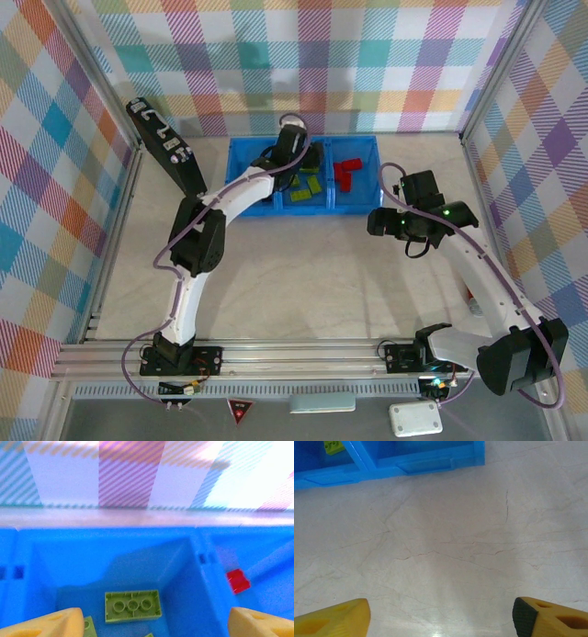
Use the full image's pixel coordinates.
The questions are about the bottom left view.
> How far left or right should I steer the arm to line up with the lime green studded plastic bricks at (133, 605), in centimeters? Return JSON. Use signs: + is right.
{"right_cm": -2.6}
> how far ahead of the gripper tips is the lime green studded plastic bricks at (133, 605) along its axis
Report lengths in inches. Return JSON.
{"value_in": 4.4}
